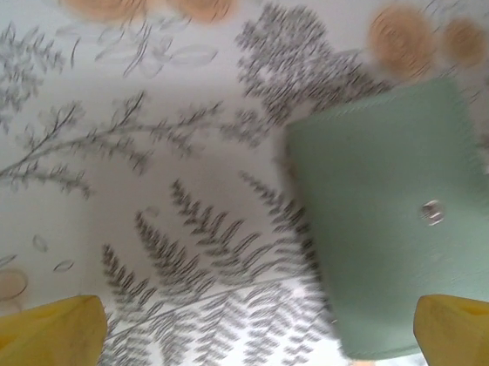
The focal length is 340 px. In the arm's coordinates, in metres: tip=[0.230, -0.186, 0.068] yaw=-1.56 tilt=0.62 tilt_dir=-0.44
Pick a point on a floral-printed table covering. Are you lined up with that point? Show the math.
Floral-printed table covering: at (138, 171)
Spot straight below the gripper: (233, 275)
Error right in the image ≈ -0.041 m
Error up in the image ≈ 0.044 m
Image right, in the arm's axes = (cos(yaw), sin(yaw)) = (cos(-1.56), sin(-1.56)) = (0.011, -1.000)
Image up, in the arm's axes = (-sin(yaw), cos(yaw)) = (1.000, 0.011)
Move = error right × image right + error up × image up = -0.041 × (0.011, -1.000) + 0.044 × (1.000, 0.011) = (0.044, 0.041) m
Target = tip + move = (0.230, -0.186) + (0.044, 0.041) = (0.274, -0.145) m
Distance to move = √(0.044² + 0.041²) = 0.060 m
Lined up (within 0.02 m)? 0.060 ≥ 0.02, so no
